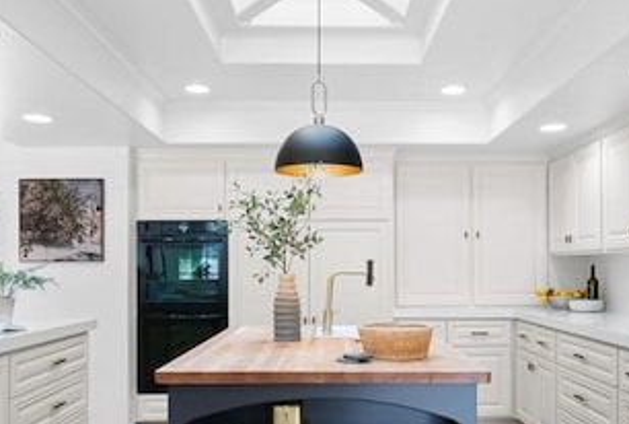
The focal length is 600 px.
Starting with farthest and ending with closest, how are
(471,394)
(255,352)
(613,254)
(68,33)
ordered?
(613,254) > (68,33) > (255,352) > (471,394)

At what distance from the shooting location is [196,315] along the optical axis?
4670 millimetres

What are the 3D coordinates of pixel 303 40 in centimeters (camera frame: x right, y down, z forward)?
(-6, -99, 360)

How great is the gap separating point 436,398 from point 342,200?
2.89m

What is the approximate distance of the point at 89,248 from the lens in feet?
15.2

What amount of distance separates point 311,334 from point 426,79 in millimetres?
1892

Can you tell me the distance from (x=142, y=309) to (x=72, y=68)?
2.27m

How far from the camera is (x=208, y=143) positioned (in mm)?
4575

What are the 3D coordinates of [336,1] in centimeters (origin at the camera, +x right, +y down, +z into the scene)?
(12, -113, 333)

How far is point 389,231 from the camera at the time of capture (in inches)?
187

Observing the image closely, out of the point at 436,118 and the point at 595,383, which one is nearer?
the point at 595,383

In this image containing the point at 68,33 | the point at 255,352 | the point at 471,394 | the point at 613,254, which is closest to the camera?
the point at 471,394

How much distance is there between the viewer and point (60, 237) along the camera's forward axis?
465cm

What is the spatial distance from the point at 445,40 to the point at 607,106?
1085 millimetres

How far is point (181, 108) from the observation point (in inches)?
179

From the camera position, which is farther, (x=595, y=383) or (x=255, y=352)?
(x=595, y=383)

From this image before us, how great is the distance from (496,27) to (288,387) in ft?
6.93

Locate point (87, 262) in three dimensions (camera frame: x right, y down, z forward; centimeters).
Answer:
(-175, 40, 463)

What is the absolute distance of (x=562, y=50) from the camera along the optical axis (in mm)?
3058

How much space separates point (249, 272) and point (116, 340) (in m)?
1.14

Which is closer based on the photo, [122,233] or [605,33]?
[605,33]

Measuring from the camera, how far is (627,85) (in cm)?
314

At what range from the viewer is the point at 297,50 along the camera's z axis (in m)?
3.63
